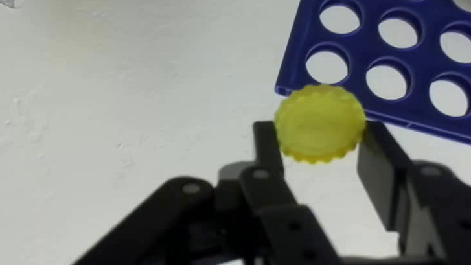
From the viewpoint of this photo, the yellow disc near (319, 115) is 15.7 cm away.
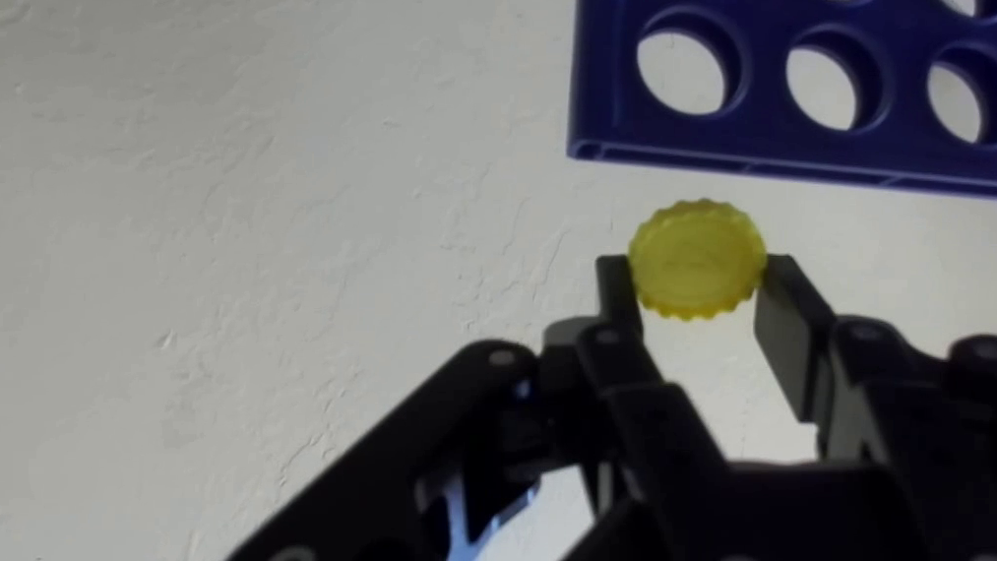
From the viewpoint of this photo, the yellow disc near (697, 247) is 16.0 cm away.
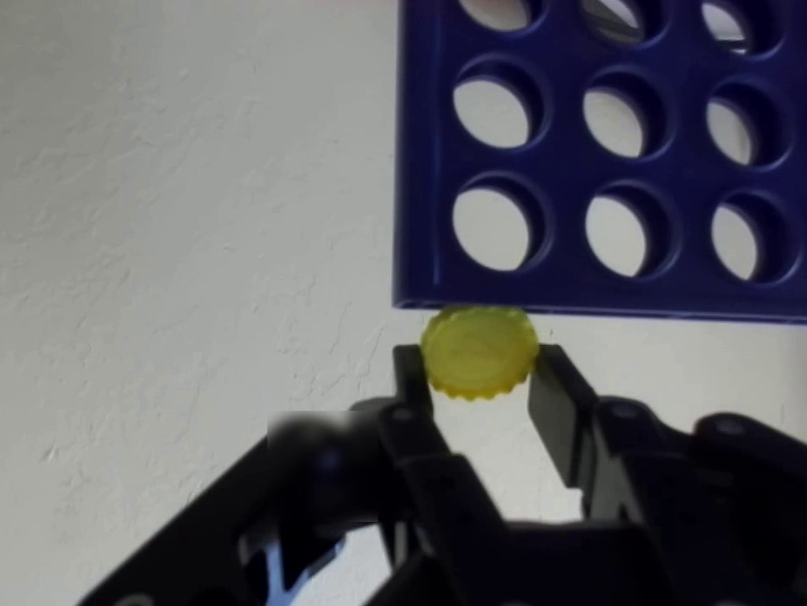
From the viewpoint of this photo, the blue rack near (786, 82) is 16.9 cm away.
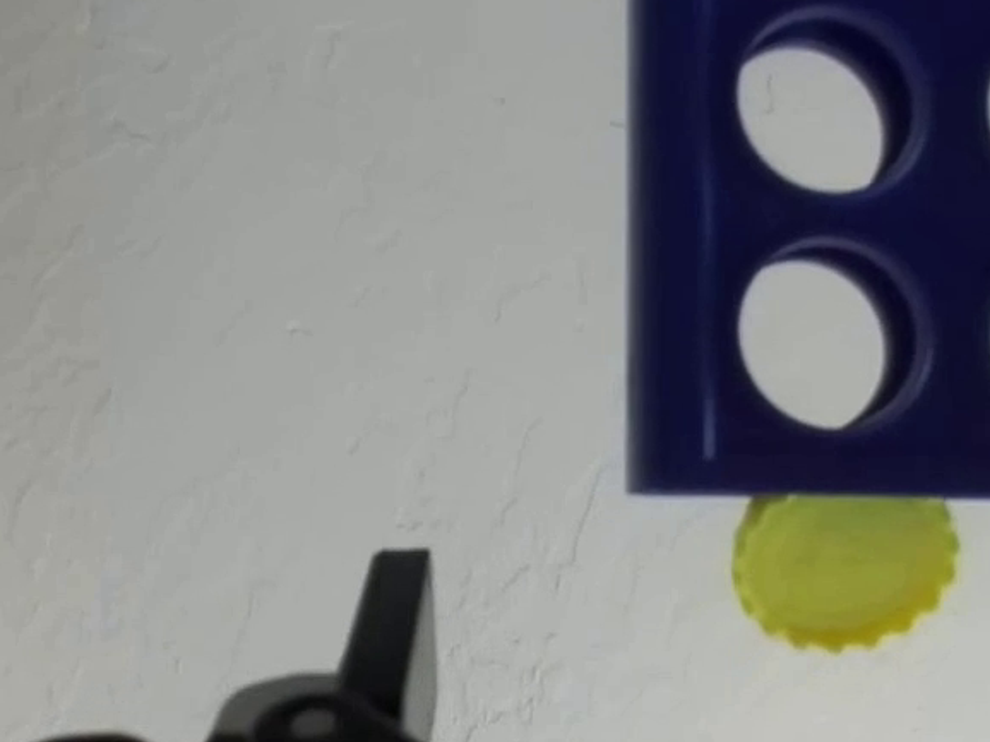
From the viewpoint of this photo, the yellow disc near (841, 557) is 17.3 cm away.
